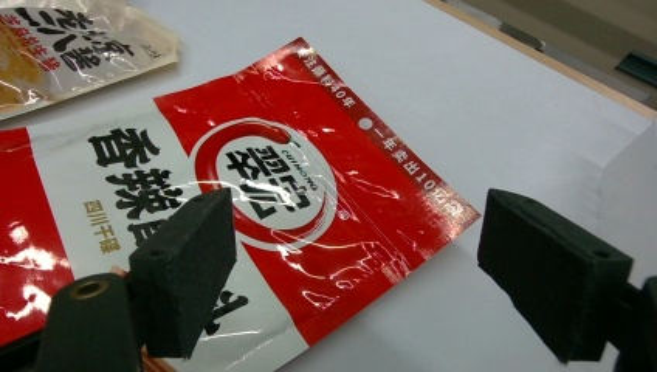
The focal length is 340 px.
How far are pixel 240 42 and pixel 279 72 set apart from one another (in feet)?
0.19

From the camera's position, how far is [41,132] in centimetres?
15.5

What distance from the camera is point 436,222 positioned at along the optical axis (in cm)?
16.3

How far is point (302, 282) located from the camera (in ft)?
0.45

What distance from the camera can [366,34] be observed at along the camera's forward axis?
297 mm

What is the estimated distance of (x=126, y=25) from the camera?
21.3cm

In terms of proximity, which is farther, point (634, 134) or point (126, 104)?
point (634, 134)

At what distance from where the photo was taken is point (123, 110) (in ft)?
0.58

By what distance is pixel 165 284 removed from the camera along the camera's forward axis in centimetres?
6.3

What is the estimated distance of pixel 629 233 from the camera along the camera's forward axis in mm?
177

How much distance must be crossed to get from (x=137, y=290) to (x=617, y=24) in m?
1.46

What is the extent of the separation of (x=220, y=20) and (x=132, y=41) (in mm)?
74

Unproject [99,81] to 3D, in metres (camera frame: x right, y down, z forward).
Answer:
(-0.122, -0.056, 0.179)

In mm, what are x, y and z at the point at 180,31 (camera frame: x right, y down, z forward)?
(-104, -109, 237)

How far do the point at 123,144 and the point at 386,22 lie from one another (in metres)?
0.26

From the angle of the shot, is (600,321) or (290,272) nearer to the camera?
(600,321)

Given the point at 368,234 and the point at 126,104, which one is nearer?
the point at 368,234
